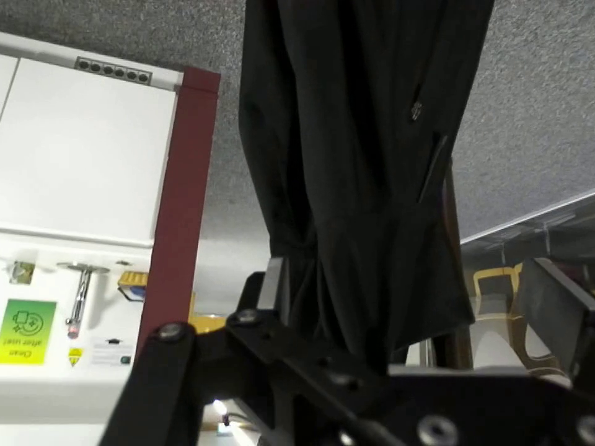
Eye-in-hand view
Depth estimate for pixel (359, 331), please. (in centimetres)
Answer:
That's 35.2 centimetres.
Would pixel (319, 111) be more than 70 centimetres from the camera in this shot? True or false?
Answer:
False.
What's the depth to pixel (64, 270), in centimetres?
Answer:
209.0 centimetres or so.
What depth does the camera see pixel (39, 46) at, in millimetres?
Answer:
About 1859 millimetres from the camera.
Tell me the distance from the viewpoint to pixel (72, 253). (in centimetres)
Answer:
About 171.5 centimetres.
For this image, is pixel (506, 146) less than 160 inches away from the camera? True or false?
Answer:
True.
